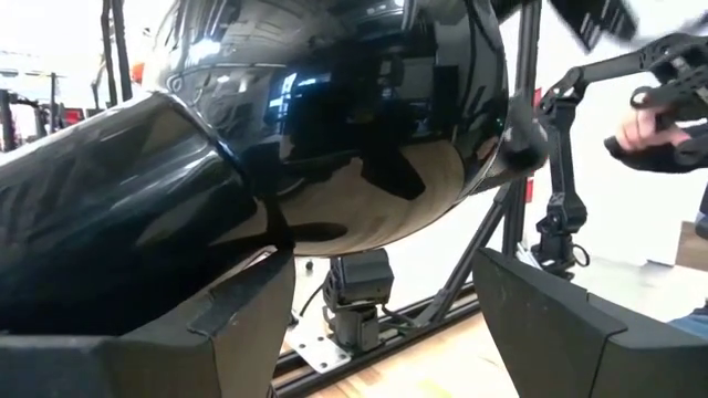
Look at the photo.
Prompt: How far does pixel (58, 260) lie from the point of view of this shot?
Response: It's about 2.9 inches away.

Prompt: Depth reading at pixel (422, 380)?
Response: About 18.2 inches.

Prompt: Give me the depth of pixel (532, 310).
Response: It's about 3.0 inches away.

Prompt: What is the distance between the camera and pixel (367, 41)?
Response: I'd estimate 3.2 inches.

Prompt: Where along the depth axis is pixel (231, 325), counting from the camera?
Response: Approximately 2.5 inches.

Prompt: Is the distance from the camera to pixel (382, 143) smaller than the distance from the camera to pixel (566, 356)? Yes or no?
Response: No.

Prompt: how far is pixel (566, 356) from pixel (58, 260) in real life
Response: approx 4.1 inches

Prompt: Give the 3D distance separating pixel (367, 41) and pixel (532, 310).
Response: 2.7 inches or so.

